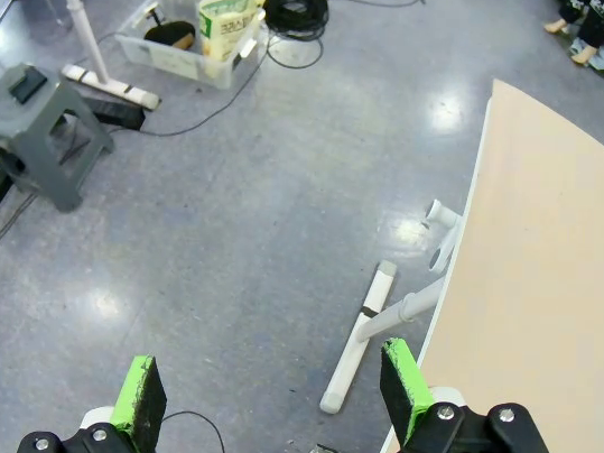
Prompt: Let me know the depth of the grey step stool at (44, 131).
Response: Around 109.2 cm.

Prompt: Depth of the spot at (303, 443) from the viewer?
Response: Close to 113.5 cm.

Prompt: Along the viewing direction, how far away is the spot at (325, 423)?
Response: The camera is 116.3 cm from the spot at (325, 423).

Prompt: How much larger is the depth of the spot at (257, 19) than that of the spot at (374, 403)?
Response: Close to 25.7 cm.

Prompt: the depth at the spot at (94, 139)?
Response: I'd say 135.5 cm.

